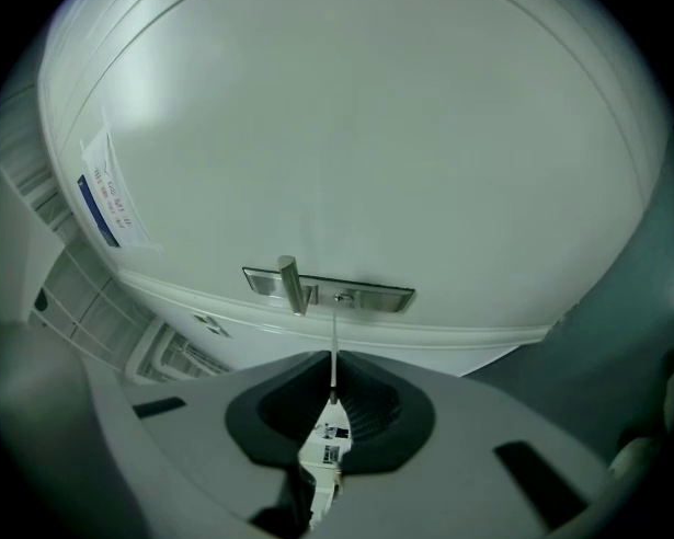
Question: Compare the depth of point (x=461, y=222) and the lock plate at pixel (x=332, y=293); which is closer to the camera? Answer in a sentence.
Answer: Of the lock plate at pixel (x=332, y=293) and point (x=461, y=222), the one nearer the lens is point (x=461, y=222).

Question: At what distance from the camera does point (x=196, y=241) appear (meters)? Tell me briefly.
Answer: The z-distance from the camera to point (x=196, y=241) is 0.266 m.

Question: Please compare point (x=372, y=122) and point (x=271, y=318) and say which is nearer to the camera. Answer in a sentence.
Answer: Looking at point (x=372, y=122) and point (x=271, y=318), what sits nearer the lens is point (x=372, y=122).

Question: What distance is point (x=380, y=163) from the camera at (meters)? Tell me briefly.
Answer: The distance from the camera to point (x=380, y=163) is 0.160 m.

Question: How far is point (x=236, y=130) from me, looking through this camera (meters)? Tell me briefly.
Answer: The picture puts point (x=236, y=130) at a depth of 0.140 m.

Question: How far is point (x=335, y=160) from where the picture was taken (meters)? Tell me briefly.
Answer: The depth of point (x=335, y=160) is 0.163 m.

